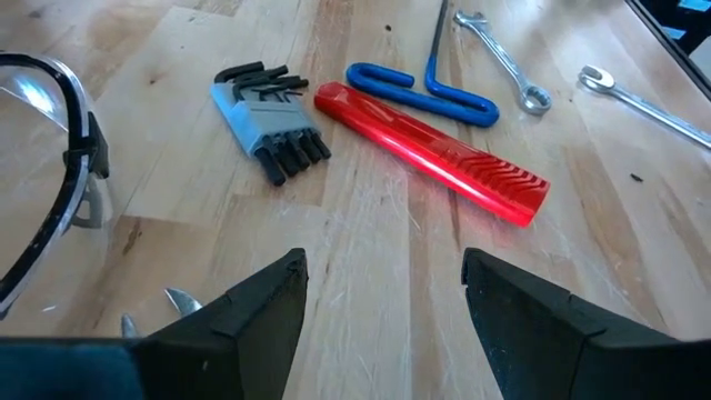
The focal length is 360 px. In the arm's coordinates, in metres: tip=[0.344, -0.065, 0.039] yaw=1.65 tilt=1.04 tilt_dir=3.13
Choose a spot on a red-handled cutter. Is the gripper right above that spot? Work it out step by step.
Red-handled cutter: pixel (484, 178)
Where the gripper would land: (364, 323)
Error right in the image ≈ 0.061 m
Error up in the image ≈ 0.072 m
Image right, in the arm's axes = (cos(yaw), sin(yaw)) = (cos(1.65), sin(1.65)) = (-0.079, 0.997)
Image up, in the arm's axes = (-sin(yaw), cos(yaw)) = (-0.997, -0.079)
Move = error right * image right + error up * image up = 0.061 * (-0.079, 0.997) + 0.072 * (-0.997, -0.079) = (-0.077, 0.055) m
Goal = tip + move = (0.344, -0.065) + (-0.077, 0.055) = (0.267, -0.010) m
Length of the move = sqrt((-0.077)^2 + 0.055^2) = 0.095 m
Lined up (within 0.02 m)? 0.095 >= 0.02, so no
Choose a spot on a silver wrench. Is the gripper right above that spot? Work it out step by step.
Silver wrench: pixel (534, 98)
Where the gripper would land: (364, 323)
Error right in the image ≈ 0.125 m
Error up in the image ≈ 0.168 m
Image right, in the arm's axes = (cos(yaw), sin(yaw)) = (cos(1.65), sin(1.65)) = (-0.079, 0.997)
Image up, in the arm's axes = (-sin(yaw), cos(yaw)) = (-0.997, -0.079)
Move = error right * image right + error up * image up = 0.125 * (-0.079, 0.997) + 0.168 * (-0.997, -0.079) = (-0.177, 0.111) m
Goal = tip + move = (0.344, -0.065) + (-0.177, 0.111) = (0.167, 0.046) m
Length of the move = sqrt((-0.177)^2 + 0.111^2) = 0.209 m
Lined up (within 0.02 m)? 0.209 >= 0.02, so no
